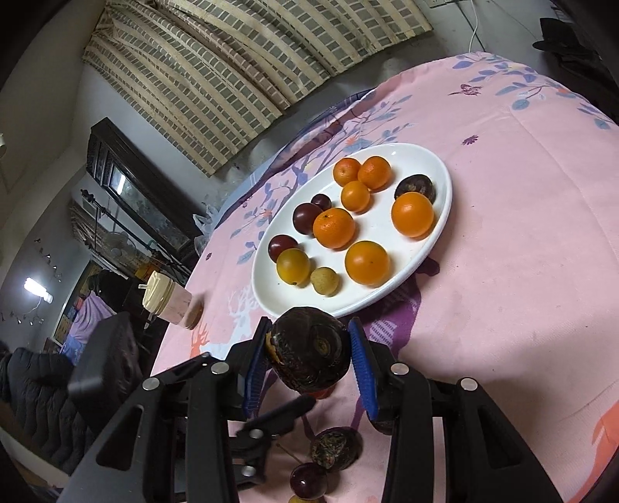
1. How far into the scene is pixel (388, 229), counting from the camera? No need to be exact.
Looks like 230 mm.
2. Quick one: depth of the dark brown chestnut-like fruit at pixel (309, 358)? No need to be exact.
About 99 mm.
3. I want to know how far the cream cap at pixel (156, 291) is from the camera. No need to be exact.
Close to 377 mm.
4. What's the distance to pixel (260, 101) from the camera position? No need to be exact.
Somewhere near 812 mm.
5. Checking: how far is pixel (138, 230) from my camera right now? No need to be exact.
Looks like 1777 mm.
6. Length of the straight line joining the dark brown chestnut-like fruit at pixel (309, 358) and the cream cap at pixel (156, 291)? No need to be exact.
401 mm
